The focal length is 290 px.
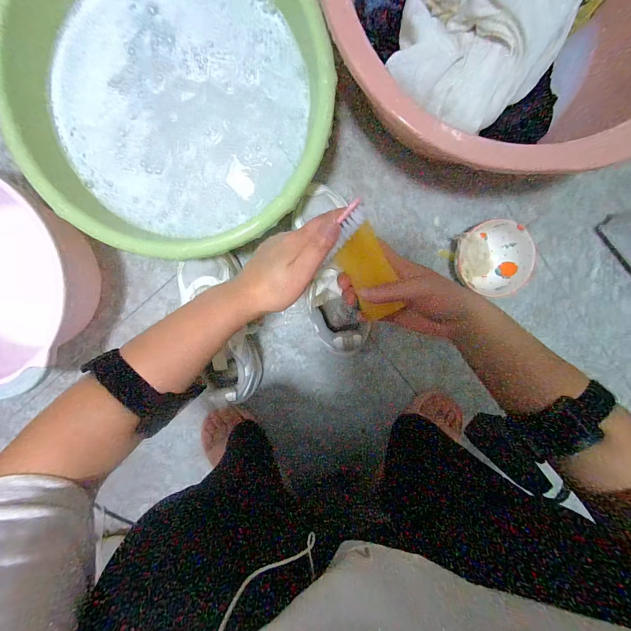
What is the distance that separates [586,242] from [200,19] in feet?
2.088

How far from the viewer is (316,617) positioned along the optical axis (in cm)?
15.9

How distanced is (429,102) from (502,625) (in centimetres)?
47.6

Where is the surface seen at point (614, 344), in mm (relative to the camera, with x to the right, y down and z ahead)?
(520, 50, 511)

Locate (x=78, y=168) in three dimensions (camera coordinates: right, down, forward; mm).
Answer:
(-301, -187, 374)

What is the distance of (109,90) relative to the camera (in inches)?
14.40

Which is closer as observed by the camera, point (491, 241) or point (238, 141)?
point (238, 141)

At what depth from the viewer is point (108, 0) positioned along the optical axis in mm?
346

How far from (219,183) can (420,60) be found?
0.285 metres

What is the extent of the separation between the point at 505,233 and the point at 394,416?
32.5 centimetres

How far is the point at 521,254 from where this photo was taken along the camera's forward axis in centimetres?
44.2

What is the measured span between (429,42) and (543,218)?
0.316 m

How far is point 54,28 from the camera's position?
1.103 feet

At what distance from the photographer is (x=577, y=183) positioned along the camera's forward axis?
0.450 meters

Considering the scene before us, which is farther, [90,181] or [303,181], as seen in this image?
[90,181]

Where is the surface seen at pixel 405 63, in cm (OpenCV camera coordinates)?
(10.8, -30.3, 35.4)

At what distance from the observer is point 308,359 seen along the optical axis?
0.504 metres

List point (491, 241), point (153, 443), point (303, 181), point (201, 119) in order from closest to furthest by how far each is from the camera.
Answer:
point (303, 181), point (201, 119), point (491, 241), point (153, 443)

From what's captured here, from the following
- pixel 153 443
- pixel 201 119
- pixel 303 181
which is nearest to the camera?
pixel 303 181

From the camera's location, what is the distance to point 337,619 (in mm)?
160

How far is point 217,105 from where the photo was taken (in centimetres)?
36.9

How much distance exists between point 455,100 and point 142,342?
432 mm

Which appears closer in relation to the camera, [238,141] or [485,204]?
[238,141]
